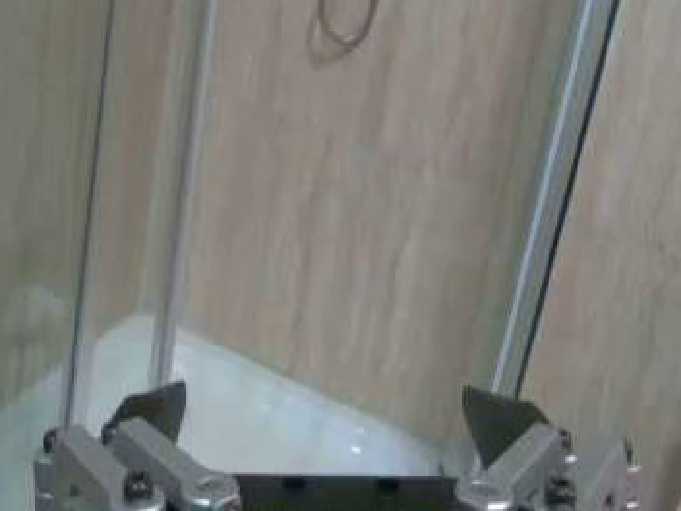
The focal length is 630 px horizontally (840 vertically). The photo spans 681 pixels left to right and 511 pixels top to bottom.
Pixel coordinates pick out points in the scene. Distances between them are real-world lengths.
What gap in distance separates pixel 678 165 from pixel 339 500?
4.154ft

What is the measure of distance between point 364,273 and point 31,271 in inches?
32.08

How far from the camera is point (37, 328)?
0.67 meters

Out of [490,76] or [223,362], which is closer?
[490,76]

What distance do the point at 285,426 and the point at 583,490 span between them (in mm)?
1265

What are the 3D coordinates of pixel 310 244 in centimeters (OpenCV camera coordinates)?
(-7.0, -2.1, 139.3)

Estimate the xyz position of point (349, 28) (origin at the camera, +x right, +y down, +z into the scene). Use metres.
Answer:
(0.015, -0.357, 1.300)

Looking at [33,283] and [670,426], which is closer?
[33,283]

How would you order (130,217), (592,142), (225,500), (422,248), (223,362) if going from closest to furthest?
(225,500) → (130,217) → (592,142) → (422,248) → (223,362)

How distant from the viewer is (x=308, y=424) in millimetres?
1389

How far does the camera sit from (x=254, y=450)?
4.289ft

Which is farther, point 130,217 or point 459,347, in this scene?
point 459,347

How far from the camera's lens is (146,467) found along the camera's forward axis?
0.15 meters

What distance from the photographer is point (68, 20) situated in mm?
606

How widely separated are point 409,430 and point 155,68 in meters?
0.97

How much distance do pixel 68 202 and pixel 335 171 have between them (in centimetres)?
77.4

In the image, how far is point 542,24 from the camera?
121.9 centimetres

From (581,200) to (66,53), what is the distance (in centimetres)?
99.7

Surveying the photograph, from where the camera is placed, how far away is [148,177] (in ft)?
2.06

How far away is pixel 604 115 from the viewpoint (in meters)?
1.23

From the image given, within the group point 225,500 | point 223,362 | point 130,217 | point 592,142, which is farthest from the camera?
point 223,362

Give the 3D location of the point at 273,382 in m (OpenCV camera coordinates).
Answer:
(-0.156, 0.213, 1.453)

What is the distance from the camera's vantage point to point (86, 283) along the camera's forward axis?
2.101ft
